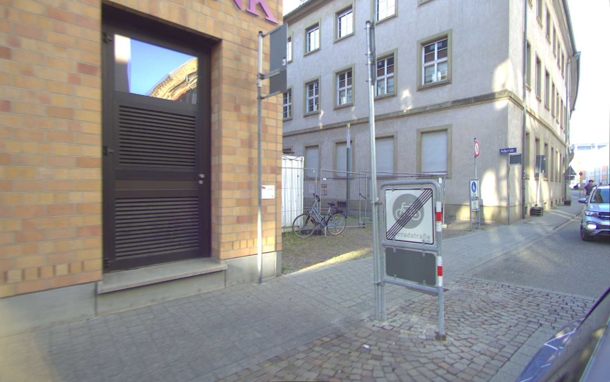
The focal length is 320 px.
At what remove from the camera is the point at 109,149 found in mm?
4005

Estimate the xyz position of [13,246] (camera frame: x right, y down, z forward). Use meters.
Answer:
(-2.87, 0.57, 3.14)

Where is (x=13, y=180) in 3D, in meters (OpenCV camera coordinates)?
(-2.87, -0.07, 3.14)

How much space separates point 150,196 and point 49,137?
133cm

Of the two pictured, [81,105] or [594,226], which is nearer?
[81,105]

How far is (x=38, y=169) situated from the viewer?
10.8 feet

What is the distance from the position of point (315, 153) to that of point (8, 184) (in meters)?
18.7

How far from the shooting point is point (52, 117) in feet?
11.0

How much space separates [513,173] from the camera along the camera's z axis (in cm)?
1316

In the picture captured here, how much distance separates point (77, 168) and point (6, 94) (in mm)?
886

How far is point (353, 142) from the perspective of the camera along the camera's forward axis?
61.2 ft

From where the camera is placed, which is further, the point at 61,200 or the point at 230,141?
the point at 230,141

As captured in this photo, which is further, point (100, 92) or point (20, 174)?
point (100, 92)

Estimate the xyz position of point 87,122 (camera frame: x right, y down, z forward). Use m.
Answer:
(-2.41, -0.71, 3.55)

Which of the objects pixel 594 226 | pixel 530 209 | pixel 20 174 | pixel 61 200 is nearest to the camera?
pixel 20 174

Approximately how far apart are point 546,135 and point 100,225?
22775mm

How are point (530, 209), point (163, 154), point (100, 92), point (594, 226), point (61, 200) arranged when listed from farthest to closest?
1. point (530, 209)
2. point (594, 226)
3. point (163, 154)
4. point (100, 92)
5. point (61, 200)

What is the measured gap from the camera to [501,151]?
41.9 ft

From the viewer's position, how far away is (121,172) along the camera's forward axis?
13.6ft

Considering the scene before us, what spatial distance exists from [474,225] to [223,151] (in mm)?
10827

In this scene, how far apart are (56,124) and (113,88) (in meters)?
0.88

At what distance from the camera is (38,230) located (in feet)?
10.7

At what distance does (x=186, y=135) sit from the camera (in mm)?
4640
